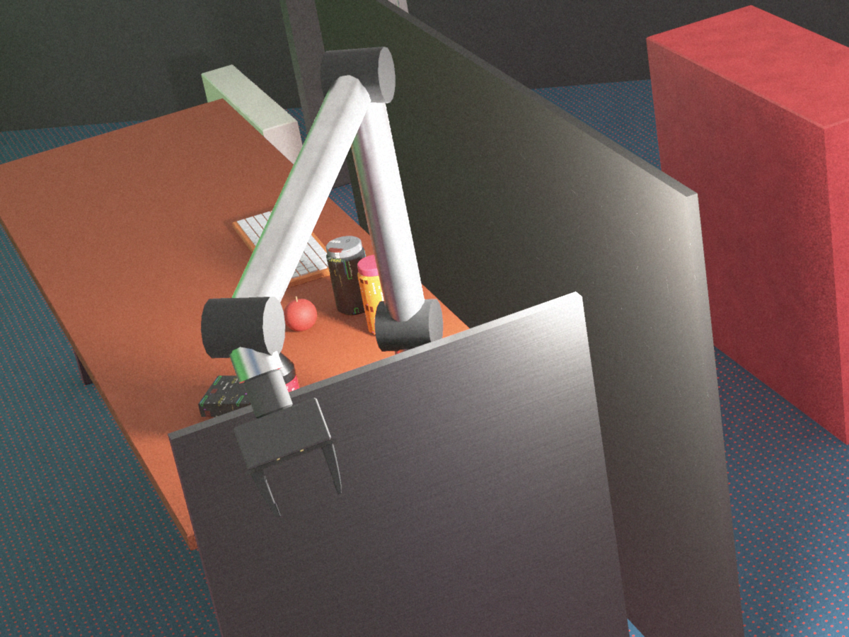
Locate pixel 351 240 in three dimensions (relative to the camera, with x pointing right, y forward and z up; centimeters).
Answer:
(-13.6, 348.8, 14.5)

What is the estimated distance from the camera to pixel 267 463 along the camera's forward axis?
100.84 inches

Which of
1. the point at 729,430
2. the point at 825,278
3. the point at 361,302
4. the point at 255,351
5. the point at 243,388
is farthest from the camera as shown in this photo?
the point at 729,430

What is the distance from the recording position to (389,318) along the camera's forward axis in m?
3.008

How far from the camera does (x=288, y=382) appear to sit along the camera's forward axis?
122.50 inches

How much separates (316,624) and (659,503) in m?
0.947

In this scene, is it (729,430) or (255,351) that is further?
(729,430)

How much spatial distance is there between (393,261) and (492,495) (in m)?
0.395

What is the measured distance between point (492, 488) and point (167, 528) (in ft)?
6.057

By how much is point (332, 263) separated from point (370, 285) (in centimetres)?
13.3

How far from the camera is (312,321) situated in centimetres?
347.4

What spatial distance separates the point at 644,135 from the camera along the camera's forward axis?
6.263 meters

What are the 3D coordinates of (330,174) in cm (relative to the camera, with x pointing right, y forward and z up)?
(-13.6, 270.7, 20.7)

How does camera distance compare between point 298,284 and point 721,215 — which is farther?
point 721,215

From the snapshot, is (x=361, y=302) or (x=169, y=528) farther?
(x=169, y=528)

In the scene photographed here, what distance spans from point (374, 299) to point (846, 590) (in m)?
1.281

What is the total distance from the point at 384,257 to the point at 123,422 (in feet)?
2.118

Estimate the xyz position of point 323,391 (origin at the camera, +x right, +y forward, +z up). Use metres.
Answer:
(-0.147, 2.741, -0.107)

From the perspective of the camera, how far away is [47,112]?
7.258m

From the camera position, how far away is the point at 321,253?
3.740 m

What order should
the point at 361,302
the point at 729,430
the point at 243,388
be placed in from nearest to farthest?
the point at 243,388, the point at 361,302, the point at 729,430

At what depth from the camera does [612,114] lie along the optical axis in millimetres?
6472

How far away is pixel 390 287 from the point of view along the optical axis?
2972 mm
